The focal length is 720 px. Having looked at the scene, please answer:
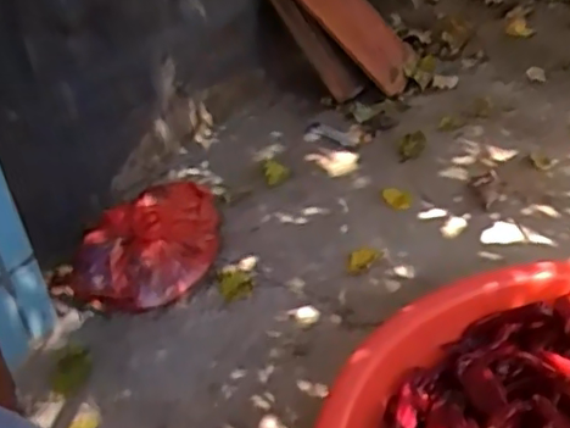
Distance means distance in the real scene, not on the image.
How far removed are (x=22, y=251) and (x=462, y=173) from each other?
801 mm

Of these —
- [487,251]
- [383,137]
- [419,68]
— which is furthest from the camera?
[419,68]

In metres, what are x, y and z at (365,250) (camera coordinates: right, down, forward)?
(0.135, 0.061, 1.201)

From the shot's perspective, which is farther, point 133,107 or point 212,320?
point 133,107

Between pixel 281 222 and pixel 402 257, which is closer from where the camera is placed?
pixel 402 257

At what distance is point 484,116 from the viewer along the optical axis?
4.892ft

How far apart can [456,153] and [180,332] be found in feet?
2.155

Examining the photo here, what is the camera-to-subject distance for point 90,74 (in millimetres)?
1342

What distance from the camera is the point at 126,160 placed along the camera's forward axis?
4.275 feet

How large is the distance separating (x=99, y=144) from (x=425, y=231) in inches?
23.11

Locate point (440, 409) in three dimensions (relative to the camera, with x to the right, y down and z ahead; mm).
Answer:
(162, 204, 749)

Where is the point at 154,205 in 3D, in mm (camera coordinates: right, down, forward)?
(-218, -14, 1212)

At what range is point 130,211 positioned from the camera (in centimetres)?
120.7

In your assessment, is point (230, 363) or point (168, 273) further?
point (168, 273)

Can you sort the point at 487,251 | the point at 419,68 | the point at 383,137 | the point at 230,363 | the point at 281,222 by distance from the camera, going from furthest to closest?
1. the point at 419,68
2. the point at 383,137
3. the point at 281,222
4. the point at 487,251
5. the point at 230,363

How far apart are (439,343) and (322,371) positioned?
0.252 m

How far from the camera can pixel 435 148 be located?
56.58 inches

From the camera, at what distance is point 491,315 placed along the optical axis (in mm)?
846

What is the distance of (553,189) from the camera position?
1.284 meters

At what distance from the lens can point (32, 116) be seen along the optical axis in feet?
3.977

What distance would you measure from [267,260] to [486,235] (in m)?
0.375

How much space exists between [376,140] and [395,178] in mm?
148

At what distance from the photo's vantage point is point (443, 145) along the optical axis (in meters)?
1.442
